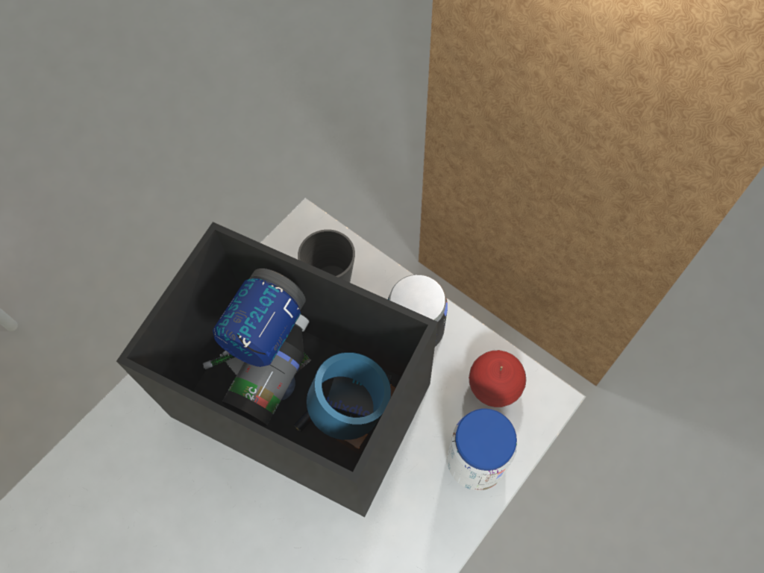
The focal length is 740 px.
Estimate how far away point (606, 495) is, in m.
1.658
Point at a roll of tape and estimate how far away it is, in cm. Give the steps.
Location: (361, 374)
Edges: (328, 435), (367, 358)
Span in pixels = √((367 − 328)² + (435 − 358)²) = 86 px
Real span ≈ 10.2 cm
Distance from the camera = focal length × real span ÷ span in pixels = 740 × 10.2 ÷ 86 = 87.8 cm
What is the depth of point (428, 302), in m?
0.975
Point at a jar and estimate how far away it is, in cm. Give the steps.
Location: (481, 449)
Edges: (453, 435), (510, 463)
Span in pixels = √((510 − 453)² + (463 − 435)²) = 64 px
Real span ≈ 7.3 cm
Distance from the camera = focal length × real span ÷ span in pixels = 740 × 7.3 ÷ 64 = 84.4 cm
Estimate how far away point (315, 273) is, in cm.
86.1
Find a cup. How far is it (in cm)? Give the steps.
Location: (329, 253)
Edges: (304, 239), (354, 261)
Span in pixels = √((354 − 304)² + (261 − 239)²) = 55 px
Real span ≈ 7.9 cm
Distance from the camera = focal length × real span ÷ span in pixels = 740 × 7.9 ÷ 55 = 106.3 cm
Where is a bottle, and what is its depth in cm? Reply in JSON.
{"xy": [267, 380], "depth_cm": 88.6}
